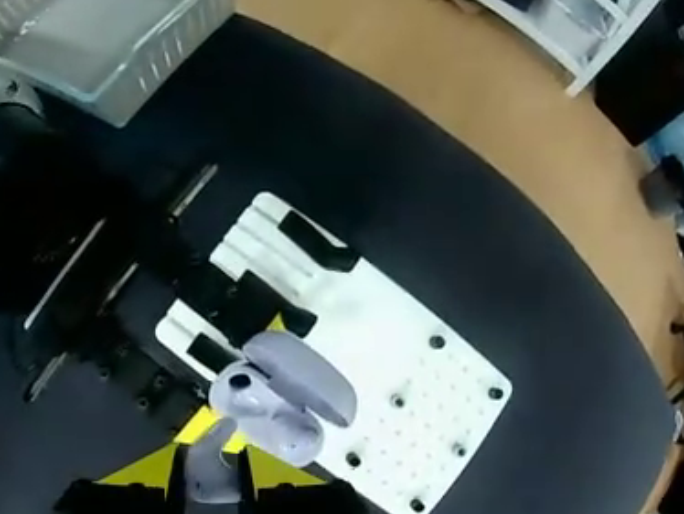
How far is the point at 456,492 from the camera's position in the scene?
1.013ft

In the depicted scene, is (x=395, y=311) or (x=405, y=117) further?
(x=405, y=117)

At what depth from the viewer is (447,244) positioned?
0.36 metres

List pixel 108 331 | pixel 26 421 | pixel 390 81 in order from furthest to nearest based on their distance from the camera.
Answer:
1. pixel 390 81
2. pixel 26 421
3. pixel 108 331

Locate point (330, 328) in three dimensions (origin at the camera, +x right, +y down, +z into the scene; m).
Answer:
(-0.009, 0.058, 0.316)

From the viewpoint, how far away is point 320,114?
1.222ft

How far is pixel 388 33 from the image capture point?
1418 millimetres

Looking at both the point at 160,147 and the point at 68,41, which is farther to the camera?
the point at 68,41

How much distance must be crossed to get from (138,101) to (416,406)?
1.285 feet

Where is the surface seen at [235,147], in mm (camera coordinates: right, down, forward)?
(-95, -106, 347)

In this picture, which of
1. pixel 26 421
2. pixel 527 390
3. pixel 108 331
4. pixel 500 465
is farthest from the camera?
pixel 527 390

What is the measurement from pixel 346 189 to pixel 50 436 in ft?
1.18

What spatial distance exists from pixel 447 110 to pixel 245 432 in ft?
4.74

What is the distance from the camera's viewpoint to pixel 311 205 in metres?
0.34

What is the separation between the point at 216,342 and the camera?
0.28 m

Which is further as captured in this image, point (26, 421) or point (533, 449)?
point (533, 449)

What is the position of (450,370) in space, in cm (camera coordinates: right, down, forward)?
(10.2, 9.6, 32.9)

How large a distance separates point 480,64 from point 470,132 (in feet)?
1.34

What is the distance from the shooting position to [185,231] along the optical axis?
0.32 m

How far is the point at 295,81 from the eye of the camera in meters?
0.38

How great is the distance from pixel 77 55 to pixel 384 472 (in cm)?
57.2

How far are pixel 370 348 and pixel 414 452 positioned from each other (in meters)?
0.10

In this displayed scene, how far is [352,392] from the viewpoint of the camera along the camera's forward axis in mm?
136
